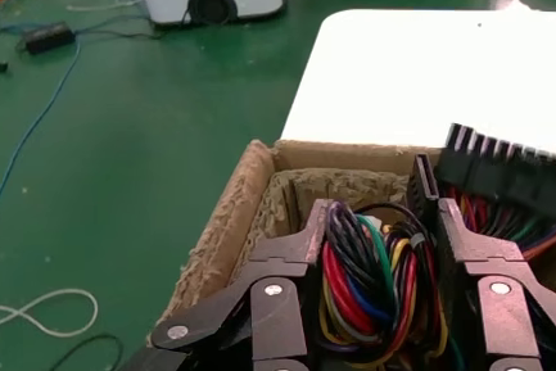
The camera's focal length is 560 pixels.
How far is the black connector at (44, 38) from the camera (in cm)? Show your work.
Real span ≈ 21.1 cm
Opposite edges: (23, 45), (72, 31)
Span in the image = √((72 − 23)² + (45 − 31)²) = 51 px
Depth = focal length × real span / span in the image = 560 × 21.1 / 51 = 231.7 cm
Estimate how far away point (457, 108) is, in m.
0.67
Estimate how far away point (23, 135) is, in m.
2.00
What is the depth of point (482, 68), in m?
0.73
